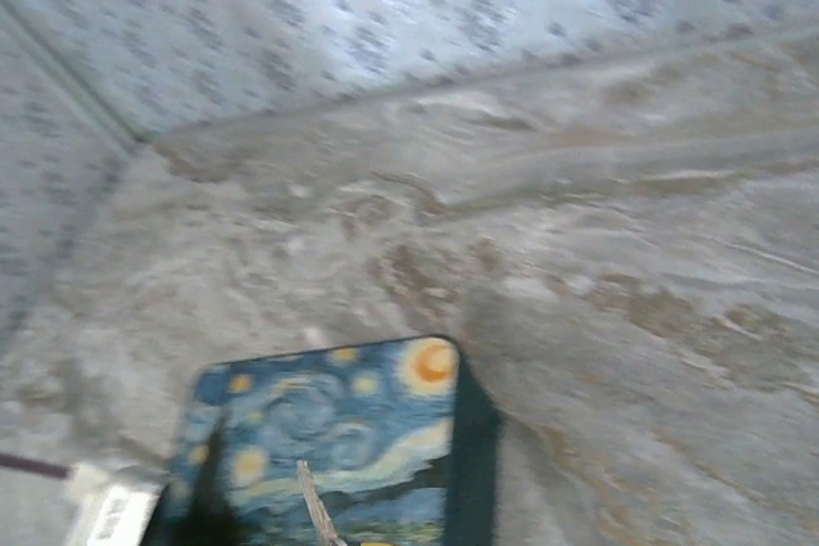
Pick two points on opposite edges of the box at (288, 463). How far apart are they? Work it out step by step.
Physical span ≈ 17.5 cm
Opposite edges: (170, 465), (496, 461)
Apparent span = √((496 − 170)² + (465 − 461)²) = 326 px
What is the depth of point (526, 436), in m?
0.328
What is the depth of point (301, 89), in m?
0.599
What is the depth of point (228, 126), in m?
0.691
